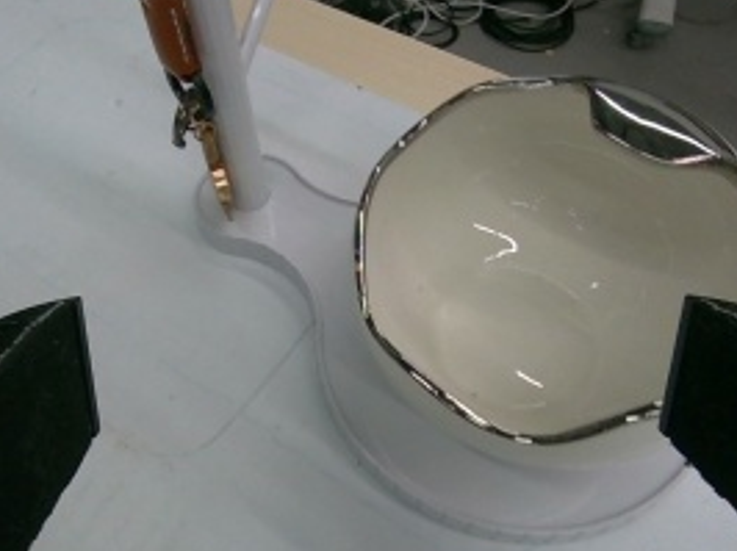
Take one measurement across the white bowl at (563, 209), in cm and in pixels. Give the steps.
Actual span ≈ 12.3 cm
Opposite edges: (430, 417), (677, 108)
Span in the image = √((677 - 430)² + (417 - 108)²) = 396 px
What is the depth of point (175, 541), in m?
0.236
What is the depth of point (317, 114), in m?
0.357
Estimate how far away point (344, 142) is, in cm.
34.4
